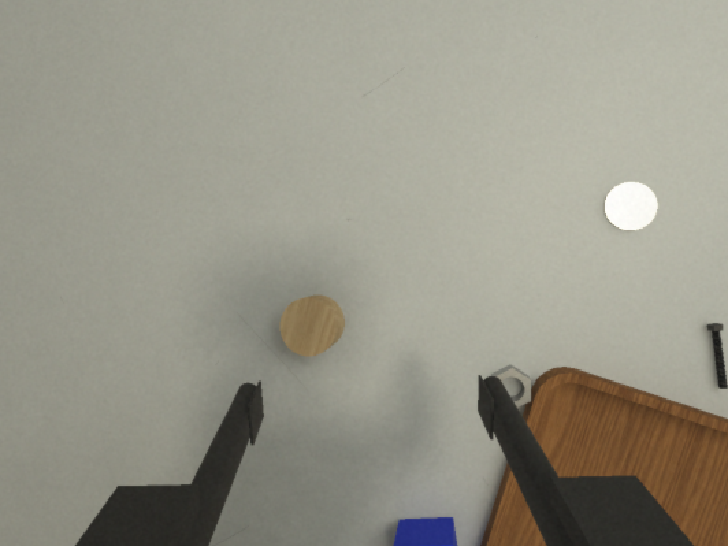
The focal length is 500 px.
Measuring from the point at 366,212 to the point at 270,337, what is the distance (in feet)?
0.313

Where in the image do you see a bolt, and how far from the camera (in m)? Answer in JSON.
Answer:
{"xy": [719, 353], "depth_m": 0.259}

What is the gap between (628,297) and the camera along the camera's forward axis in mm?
270

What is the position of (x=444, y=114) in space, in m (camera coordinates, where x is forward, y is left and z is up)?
(0.283, -0.045, 0.090)

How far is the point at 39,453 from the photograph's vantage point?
33.9 centimetres

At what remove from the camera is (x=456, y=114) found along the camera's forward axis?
0.925ft

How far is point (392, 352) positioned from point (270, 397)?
0.080m

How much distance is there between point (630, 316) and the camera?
27.0cm

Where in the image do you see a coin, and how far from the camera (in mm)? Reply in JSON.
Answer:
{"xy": [630, 205], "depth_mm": 266}

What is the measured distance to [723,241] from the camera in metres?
0.261

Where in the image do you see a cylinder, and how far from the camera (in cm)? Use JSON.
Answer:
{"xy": [312, 325], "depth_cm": 27.8}

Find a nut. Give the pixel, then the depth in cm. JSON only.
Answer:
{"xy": [524, 379], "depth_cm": 27.1}

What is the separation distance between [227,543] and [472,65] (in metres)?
0.321

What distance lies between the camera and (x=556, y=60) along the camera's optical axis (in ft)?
0.891

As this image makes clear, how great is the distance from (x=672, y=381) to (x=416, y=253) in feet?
0.482

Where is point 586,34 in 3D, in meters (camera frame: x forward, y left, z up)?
(0.268, -0.119, 0.128)

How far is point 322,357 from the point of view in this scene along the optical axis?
0.987ft

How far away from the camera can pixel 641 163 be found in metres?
0.266
